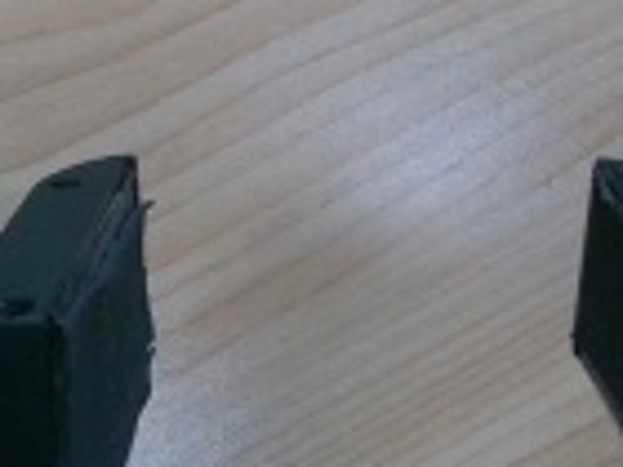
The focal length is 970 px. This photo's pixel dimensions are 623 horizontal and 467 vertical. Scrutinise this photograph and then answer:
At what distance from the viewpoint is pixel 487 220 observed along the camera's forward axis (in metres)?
0.185

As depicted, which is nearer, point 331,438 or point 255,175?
point 331,438

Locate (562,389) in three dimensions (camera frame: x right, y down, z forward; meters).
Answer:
(0.044, 0.028, 0.171)

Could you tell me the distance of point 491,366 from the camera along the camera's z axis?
0.169m

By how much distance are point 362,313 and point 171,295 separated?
3.3cm

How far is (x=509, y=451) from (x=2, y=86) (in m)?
0.108

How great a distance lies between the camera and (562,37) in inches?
8.54

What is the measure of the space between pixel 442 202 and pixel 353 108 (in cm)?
2.6

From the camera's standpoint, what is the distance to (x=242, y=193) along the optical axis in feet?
0.568

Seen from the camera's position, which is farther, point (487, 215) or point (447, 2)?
point (447, 2)

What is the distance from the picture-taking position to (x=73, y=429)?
8.2 cm

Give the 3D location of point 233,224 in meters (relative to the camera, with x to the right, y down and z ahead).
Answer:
(-0.014, -0.001, 0.169)

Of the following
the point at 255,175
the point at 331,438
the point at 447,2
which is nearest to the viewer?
the point at 331,438

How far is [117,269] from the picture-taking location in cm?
9.5

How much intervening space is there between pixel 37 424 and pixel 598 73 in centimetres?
16.8

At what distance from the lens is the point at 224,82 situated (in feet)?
0.606

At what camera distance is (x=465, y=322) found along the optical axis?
0.565 feet

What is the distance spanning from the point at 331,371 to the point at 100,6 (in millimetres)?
83

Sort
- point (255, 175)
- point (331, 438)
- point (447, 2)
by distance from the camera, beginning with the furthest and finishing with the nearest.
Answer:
point (447, 2), point (255, 175), point (331, 438)

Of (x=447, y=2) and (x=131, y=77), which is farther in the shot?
(x=447, y=2)

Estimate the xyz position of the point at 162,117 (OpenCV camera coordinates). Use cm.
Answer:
(-2.7, -2.1, 17.6)

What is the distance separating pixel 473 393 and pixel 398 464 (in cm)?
2.0

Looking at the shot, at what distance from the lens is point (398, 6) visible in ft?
0.682
